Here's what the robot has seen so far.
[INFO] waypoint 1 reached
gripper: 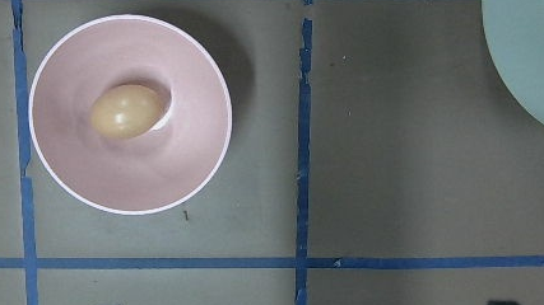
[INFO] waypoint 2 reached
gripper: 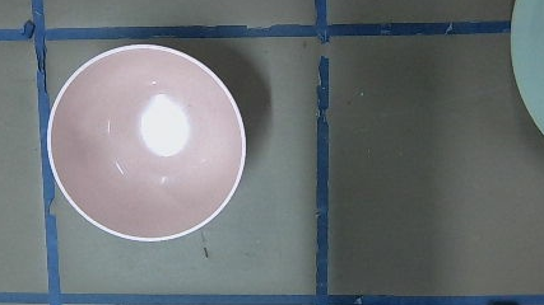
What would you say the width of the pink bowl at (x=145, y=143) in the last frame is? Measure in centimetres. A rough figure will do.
15
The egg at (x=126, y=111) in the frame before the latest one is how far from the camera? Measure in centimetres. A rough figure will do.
46
